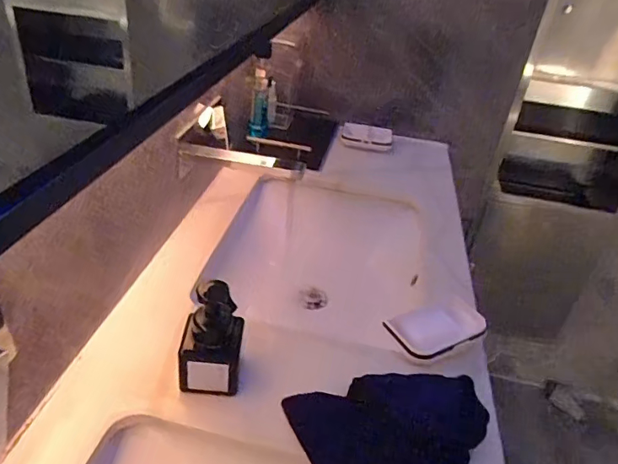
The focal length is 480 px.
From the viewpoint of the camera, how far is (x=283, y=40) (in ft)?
4.135

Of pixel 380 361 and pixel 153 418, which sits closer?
pixel 153 418

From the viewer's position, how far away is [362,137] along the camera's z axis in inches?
50.63

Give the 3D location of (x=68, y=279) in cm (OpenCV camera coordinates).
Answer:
(-26.8, 5.3, 52.4)

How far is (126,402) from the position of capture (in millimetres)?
529

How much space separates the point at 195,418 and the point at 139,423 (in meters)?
0.061

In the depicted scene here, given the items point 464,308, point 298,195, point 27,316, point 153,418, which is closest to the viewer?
point 27,316

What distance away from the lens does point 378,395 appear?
558mm

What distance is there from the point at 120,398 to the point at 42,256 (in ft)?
0.593

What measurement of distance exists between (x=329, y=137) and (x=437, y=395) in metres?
0.987

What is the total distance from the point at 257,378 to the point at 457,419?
0.228m

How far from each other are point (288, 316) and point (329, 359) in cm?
46.6

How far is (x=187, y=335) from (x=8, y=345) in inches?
6.85

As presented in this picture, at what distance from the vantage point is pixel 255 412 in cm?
54.9

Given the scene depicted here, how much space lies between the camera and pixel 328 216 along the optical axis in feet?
3.610

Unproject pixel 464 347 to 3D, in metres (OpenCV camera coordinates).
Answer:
(0.201, 0.149, 0.634)

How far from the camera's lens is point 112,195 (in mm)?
602

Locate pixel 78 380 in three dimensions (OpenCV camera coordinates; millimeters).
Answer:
(-268, 174, 549)

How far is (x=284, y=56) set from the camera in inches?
53.13

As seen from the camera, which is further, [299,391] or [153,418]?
[299,391]

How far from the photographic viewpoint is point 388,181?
1175mm

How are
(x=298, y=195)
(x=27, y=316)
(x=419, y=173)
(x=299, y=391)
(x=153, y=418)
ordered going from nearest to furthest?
(x=27, y=316) → (x=153, y=418) → (x=299, y=391) → (x=298, y=195) → (x=419, y=173)

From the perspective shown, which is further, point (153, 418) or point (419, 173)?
point (419, 173)
